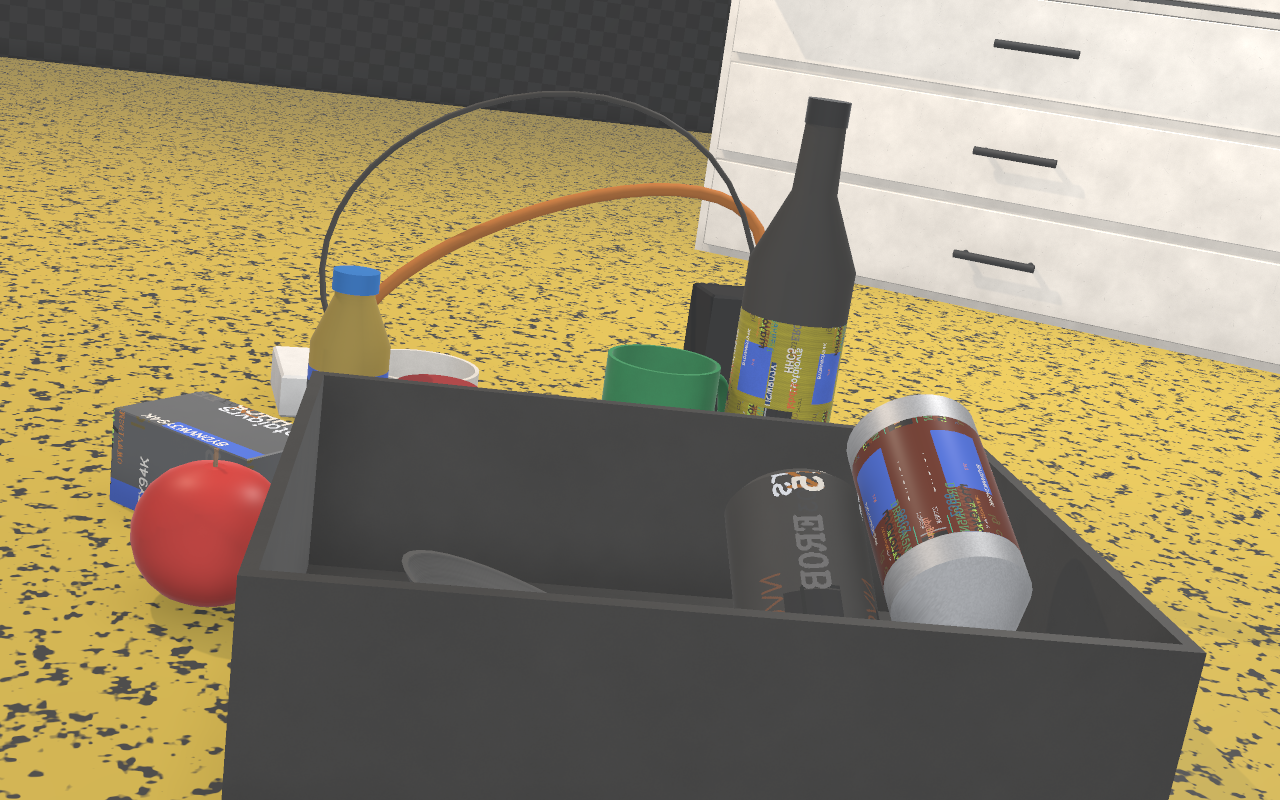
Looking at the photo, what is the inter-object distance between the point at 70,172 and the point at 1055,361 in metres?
1.368

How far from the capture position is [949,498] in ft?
2.255

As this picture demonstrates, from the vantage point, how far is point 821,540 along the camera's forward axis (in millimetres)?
690

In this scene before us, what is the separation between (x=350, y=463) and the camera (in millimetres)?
862

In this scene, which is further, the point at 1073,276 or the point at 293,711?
the point at 1073,276

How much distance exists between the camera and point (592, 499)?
0.885 meters

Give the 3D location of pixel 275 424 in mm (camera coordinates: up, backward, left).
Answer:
(-15, -932, 230)

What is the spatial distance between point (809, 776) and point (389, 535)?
1.140ft

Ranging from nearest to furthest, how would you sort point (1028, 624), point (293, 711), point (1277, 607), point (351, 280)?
point (293, 711), point (1028, 624), point (351, 280), point (1277, 607)

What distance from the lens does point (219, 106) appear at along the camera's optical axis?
3.126m

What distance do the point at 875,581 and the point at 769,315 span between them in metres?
0.205

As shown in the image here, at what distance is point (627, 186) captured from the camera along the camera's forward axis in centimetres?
127.8

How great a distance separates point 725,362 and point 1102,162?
87.6 centimetres

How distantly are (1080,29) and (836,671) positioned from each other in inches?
58.94

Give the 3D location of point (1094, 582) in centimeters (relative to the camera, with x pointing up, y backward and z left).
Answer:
(-8.8, -71.6, -22.0)

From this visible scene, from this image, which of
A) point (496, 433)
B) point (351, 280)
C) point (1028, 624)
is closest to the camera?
point (1028, 624)

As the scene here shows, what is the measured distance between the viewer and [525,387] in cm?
132.9

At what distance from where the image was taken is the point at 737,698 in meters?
0.605

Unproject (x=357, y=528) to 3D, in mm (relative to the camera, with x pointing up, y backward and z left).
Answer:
(-76, -873, 167)

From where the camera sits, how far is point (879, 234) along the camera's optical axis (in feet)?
6.749

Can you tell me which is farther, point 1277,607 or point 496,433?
point 1277,607

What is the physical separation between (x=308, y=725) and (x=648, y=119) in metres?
3.607

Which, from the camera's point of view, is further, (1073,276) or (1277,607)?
(1073,276)
